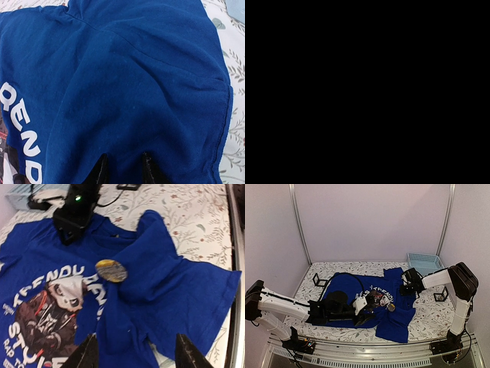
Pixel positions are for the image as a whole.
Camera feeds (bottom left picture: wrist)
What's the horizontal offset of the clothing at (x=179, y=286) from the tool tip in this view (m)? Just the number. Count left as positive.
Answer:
-0.069
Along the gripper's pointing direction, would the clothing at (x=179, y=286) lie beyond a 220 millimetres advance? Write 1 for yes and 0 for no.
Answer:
0
